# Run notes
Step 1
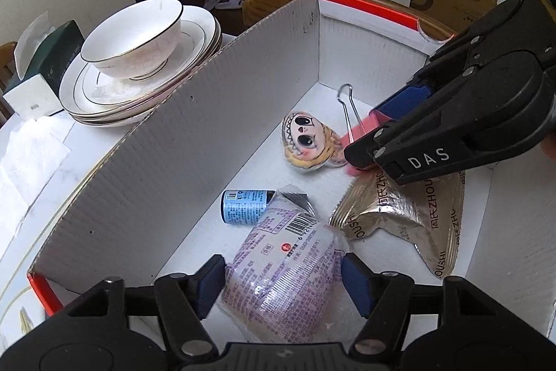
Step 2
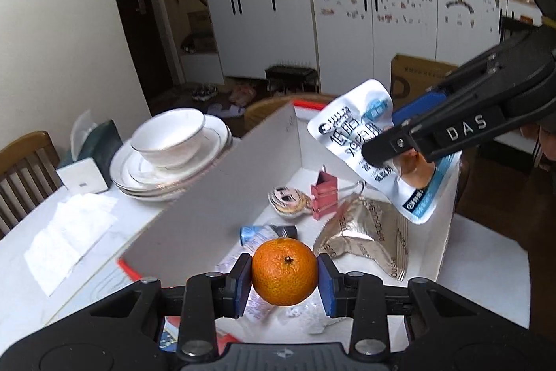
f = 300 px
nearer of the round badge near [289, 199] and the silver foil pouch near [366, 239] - The silver foil pouch
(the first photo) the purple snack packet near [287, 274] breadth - 52mm
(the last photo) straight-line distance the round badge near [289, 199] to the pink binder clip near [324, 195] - 40mm
